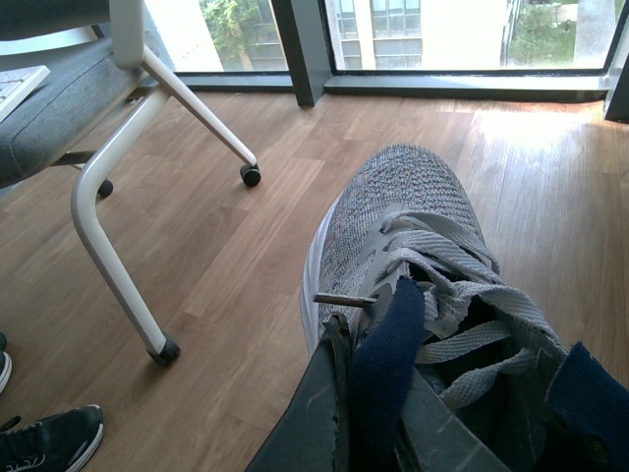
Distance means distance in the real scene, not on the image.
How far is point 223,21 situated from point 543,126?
1.25 metres

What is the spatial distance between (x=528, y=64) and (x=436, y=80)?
0.26 meters

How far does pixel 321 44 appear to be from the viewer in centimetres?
125.8

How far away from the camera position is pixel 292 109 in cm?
132.2

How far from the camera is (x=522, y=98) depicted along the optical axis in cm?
104.3

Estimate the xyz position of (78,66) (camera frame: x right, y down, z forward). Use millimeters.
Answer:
(-361, -268, 594)

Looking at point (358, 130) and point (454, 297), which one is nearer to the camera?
point (454, 297)

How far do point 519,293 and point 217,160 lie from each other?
118.0 centimetres

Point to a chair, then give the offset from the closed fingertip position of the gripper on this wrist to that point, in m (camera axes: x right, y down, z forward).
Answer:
(49, 109), offset (-0.385, -0.209, 0.452)

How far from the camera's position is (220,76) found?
1.64 meters

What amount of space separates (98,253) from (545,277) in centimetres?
73.8

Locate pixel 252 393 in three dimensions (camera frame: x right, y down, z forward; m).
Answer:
(-0.103, 0.255, 0.654)

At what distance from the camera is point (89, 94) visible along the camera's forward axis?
1.944 feet

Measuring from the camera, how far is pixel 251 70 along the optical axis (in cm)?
163.5

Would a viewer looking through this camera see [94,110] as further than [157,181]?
No

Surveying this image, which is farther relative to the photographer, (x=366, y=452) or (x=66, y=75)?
(x=66, y=75)

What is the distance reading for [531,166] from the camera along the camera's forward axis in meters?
0.84

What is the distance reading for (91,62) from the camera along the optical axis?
60.3 centimetres
